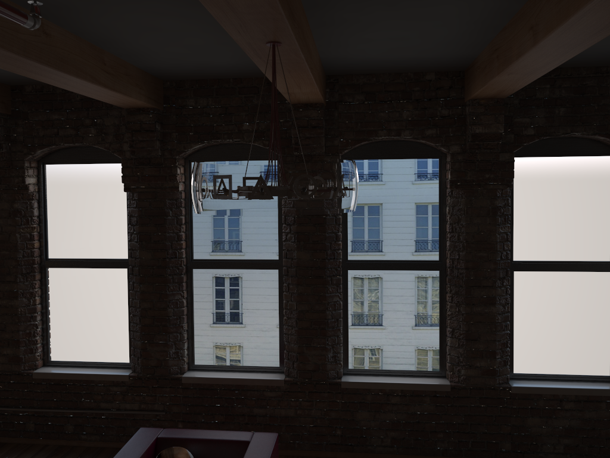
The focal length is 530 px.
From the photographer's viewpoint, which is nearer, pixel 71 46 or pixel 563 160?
pixel 71 46

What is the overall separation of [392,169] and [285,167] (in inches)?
108

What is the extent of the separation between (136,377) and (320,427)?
1765 mm

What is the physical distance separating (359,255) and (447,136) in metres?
1.31

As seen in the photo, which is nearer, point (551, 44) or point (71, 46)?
point (551, 44)

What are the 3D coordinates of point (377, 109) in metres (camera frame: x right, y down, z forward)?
(0.63, -0.82, 4.55)

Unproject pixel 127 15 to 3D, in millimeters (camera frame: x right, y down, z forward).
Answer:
(-990, -1050, 2938)

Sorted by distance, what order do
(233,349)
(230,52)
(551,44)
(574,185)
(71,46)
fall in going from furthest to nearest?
1. (233,349)
2. (574,185)
3. (230,52)
4. (71,46)
5. (551,44)

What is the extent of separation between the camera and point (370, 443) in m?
4.70

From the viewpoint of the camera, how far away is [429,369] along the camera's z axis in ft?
15.7

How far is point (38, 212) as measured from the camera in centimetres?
511

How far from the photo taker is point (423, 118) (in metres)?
4.52

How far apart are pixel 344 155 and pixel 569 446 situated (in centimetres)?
317

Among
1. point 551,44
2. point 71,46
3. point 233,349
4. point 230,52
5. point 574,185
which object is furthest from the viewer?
point 233,349

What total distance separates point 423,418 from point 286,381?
125 cm

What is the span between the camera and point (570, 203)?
463cm

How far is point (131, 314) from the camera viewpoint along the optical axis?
4985 millimetres

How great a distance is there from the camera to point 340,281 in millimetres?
4755

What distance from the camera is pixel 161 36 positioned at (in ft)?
11.0

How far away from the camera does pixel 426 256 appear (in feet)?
15.7

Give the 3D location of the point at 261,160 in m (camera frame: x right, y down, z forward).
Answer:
(-0.18, -0.18, 2.18)

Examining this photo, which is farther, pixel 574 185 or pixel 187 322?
pixel 187 322

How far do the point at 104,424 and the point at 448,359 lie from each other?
3248 millimetres
